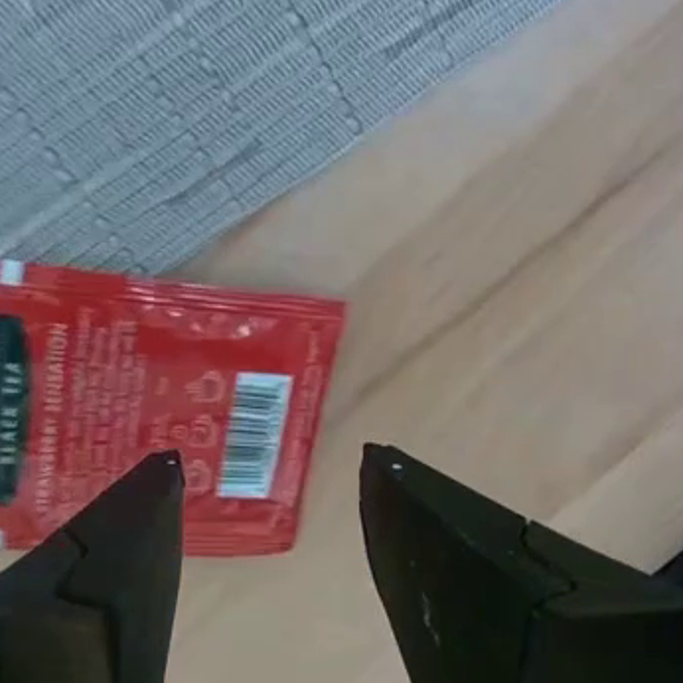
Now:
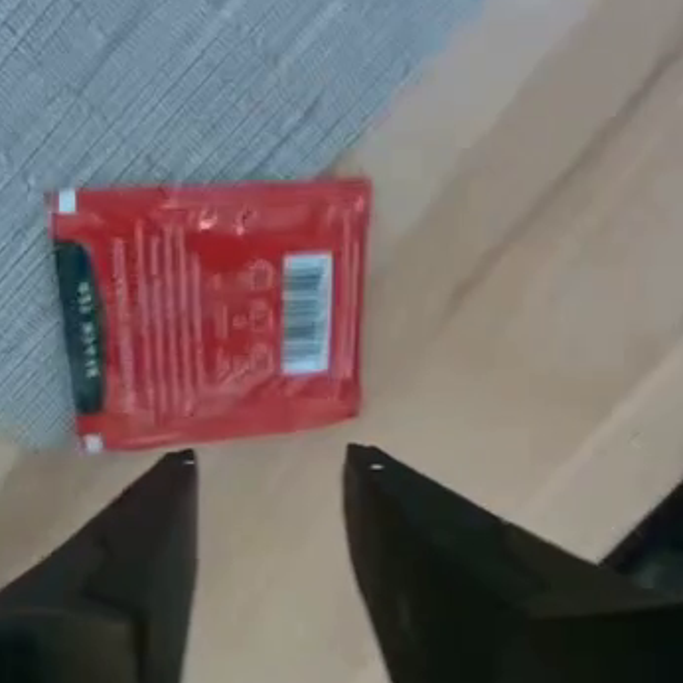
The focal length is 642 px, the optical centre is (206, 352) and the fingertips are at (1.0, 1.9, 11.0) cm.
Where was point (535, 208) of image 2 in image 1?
[463, 317]
